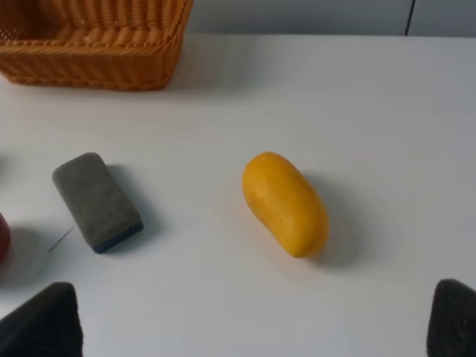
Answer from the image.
Prompt: If I'm facing the camera, should I look to my right or left of the eraser block at pixel (97,200) to find the mango at pixel (285,203)?
Response: left

Prompt: If a tool sweeps the eraser block at pixel (97,200) rightward in the camera image, does the eraser block at pixel (97,200) get closer to the mango at pixel (285,203)?
Response: yes

